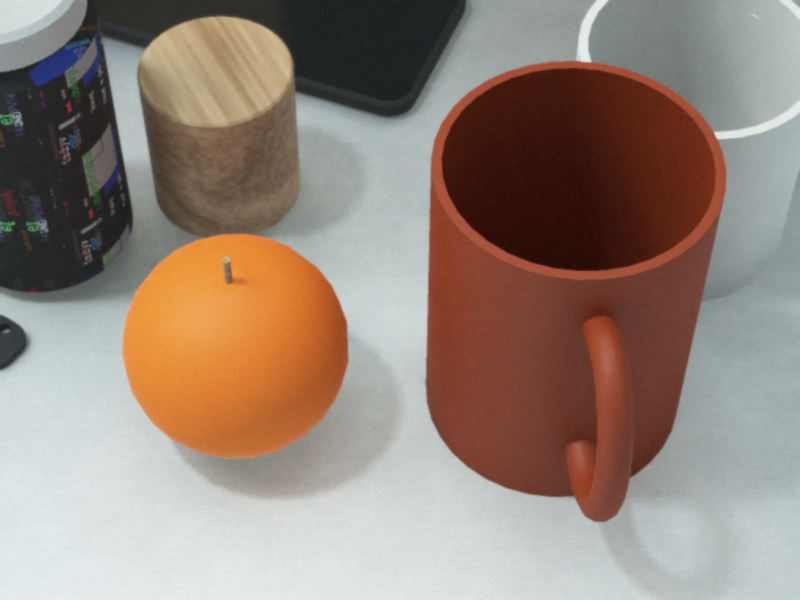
Query: Between the mug at pixel (541, 328) and the surface at (296, 282), what's the distance?
Result: 85 mm
Query: Between the cylinder at pixel (221, 126) and the surface at (116, 96), what's the distance?
Result: 104 mm
Query: Between the surface at (167, 464) and the surface at (298, 176), what's the distance?
Result: 123 mm
Query: Between the surface at (253, 598) and the surface at (527, 463), what's the distance?
Result: 94 mm
